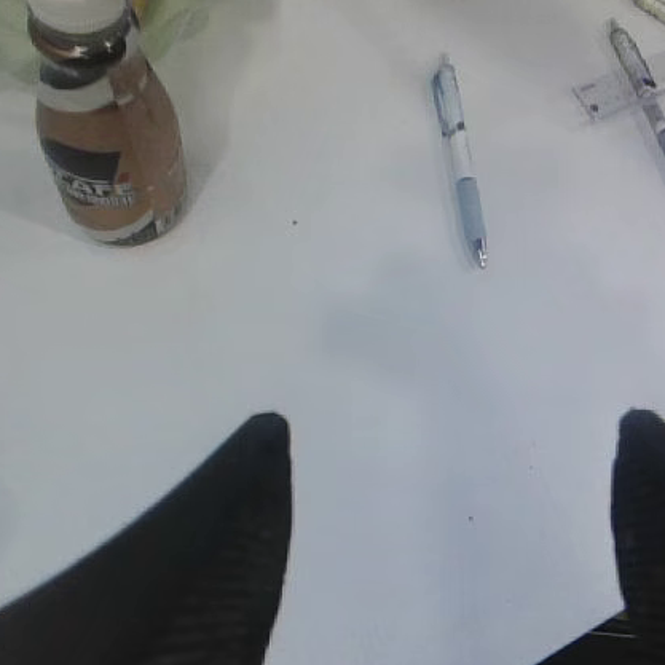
<question>How much higher or lower than the tool line is the bottle at pixel 107,118, as seen by the wrist camera?</question>
<answer>0.013 m up</answer>
<question>I'm aiming for the bottle at pixel 107,118: left or right from here?
(A) right (B) left</question>
<answer>B</answer>
<question>How far does the hand need to go straight ahead to be even with the bottle at pixel 107,118?
(A) 0.209 m (B) 0.097 m (C) 0.449 m</question>
<answer>A</answer>
